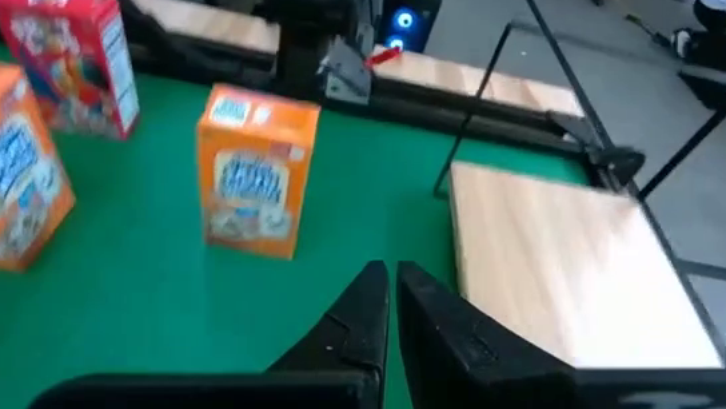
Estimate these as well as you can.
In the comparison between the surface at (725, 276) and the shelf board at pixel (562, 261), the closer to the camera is the shelf board at pixel (562, 261).
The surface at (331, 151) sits 17.9 inches from the camera.
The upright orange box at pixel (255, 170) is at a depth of 11.3 inches.
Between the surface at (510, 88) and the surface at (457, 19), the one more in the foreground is the surface at (510, 88).
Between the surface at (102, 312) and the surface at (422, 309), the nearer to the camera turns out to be the surface at (422, 309).
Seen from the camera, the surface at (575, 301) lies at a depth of 13.0 inches.
